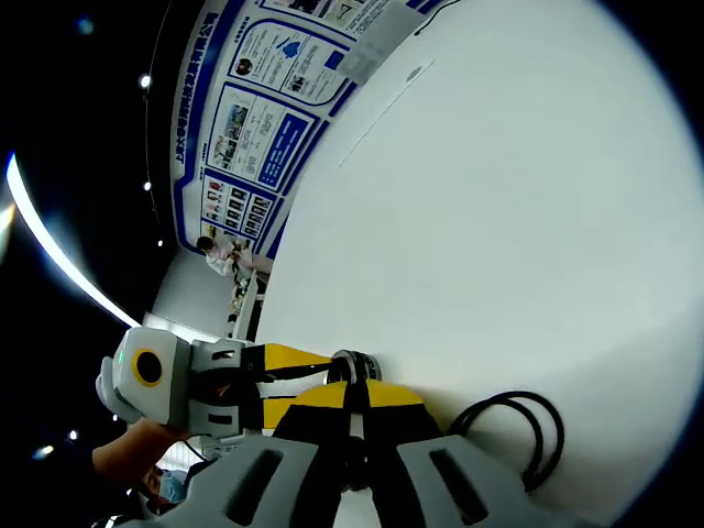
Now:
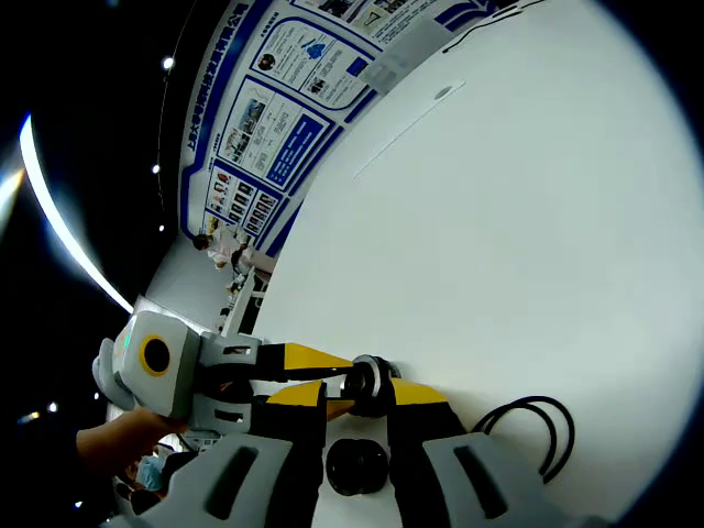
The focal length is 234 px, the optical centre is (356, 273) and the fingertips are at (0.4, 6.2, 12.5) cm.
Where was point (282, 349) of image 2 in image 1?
[262, 350]
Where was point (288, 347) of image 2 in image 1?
[268, 347]
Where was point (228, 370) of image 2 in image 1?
[217, 374]
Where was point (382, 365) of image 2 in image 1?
[358, 360]
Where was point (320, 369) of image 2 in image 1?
[299, 367]
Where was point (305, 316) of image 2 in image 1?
[298, 315]
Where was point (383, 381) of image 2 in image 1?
[359, 376]
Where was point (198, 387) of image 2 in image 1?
[193, 394]
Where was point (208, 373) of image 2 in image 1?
[200, 379]
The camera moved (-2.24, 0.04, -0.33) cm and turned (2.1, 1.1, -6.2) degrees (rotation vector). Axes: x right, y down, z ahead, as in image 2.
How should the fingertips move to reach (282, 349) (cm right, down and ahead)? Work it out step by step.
Same point in image 1: (262, 350)
Lens distortion: too large to triangulate
Depth ≈ 15.0 cm
Right of the camera ≈ -5.2 cm
Down from the camera ≈ 5.3 cm
Offset = (right, down, depth) − fingertips = (-5.2, 5.3, 15.0) − (0.4, 6.2, 12.5) = (-5.6, -0.9, 2.5) cm
Between the fingers? no
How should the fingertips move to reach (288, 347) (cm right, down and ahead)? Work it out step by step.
Same point in image 1: (268, 347)
Lens distortion: too large to triangulate
Depth ≈ 15.0 cm
Right of the camera ≈ -4.7 cm
Down from the camera ≈ 5.1 cm
Offset = (right, down, depth) − fingertips = (-4.7, 5.1, 15.0) − (0.4, 6.2, 12.5) = (-5.1, -1.1, 2.5) cm
Between the fingers? no
